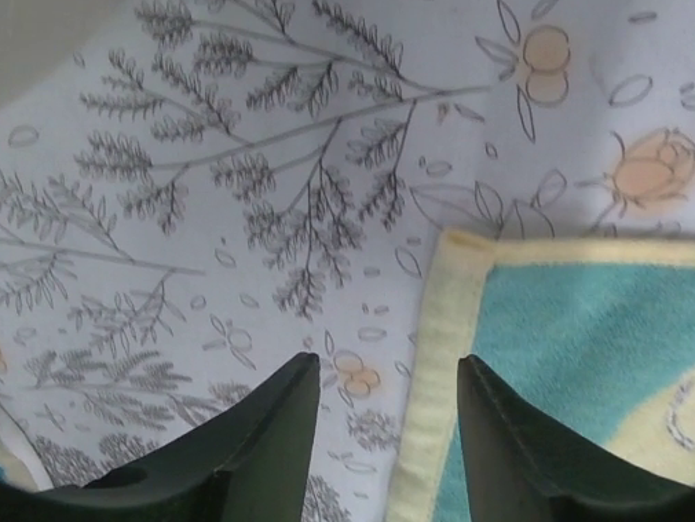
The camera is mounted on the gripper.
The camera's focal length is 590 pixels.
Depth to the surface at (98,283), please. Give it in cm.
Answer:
20 centimetres, roughly.
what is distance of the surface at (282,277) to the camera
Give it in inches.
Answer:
Roughly 7 inches.
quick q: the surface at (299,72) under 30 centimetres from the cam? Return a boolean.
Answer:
True
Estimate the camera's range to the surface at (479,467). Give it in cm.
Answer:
Approximately 10 centimetres.
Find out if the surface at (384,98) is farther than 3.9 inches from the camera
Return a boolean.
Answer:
True
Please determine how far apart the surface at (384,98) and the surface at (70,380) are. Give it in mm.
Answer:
It's about 162 millimetres.
